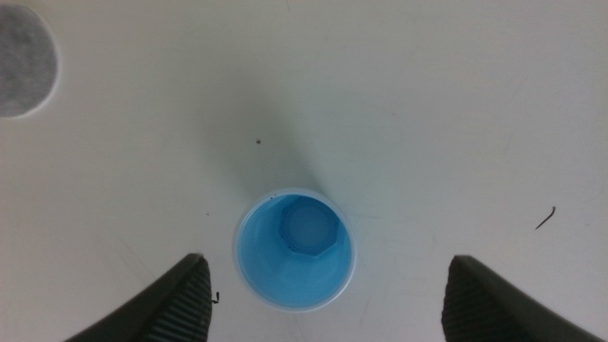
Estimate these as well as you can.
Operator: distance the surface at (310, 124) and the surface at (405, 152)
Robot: Around 70 millimetres.
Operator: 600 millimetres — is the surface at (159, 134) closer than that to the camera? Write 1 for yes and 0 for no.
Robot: 1
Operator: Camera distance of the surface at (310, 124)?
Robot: Around 308 millimetres.
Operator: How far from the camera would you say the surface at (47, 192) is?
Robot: Around 334 millimetres.
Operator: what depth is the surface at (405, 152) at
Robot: Around 301 millimetres.
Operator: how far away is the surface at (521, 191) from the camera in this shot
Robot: Around 293 millimetres.
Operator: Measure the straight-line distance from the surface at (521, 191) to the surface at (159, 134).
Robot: Around 260 millimetres.
